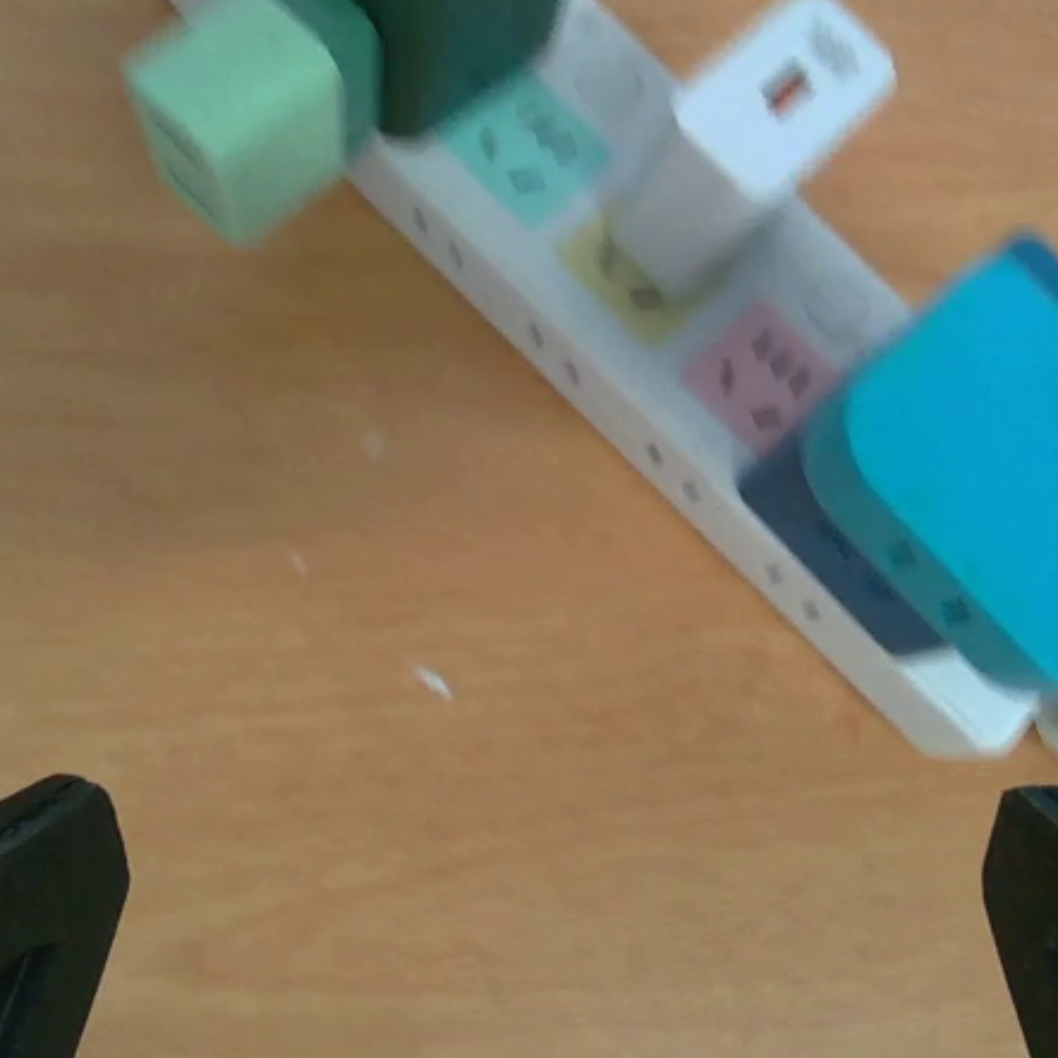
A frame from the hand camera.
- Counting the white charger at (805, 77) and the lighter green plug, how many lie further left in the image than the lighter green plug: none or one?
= none
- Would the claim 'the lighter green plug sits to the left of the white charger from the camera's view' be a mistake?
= no
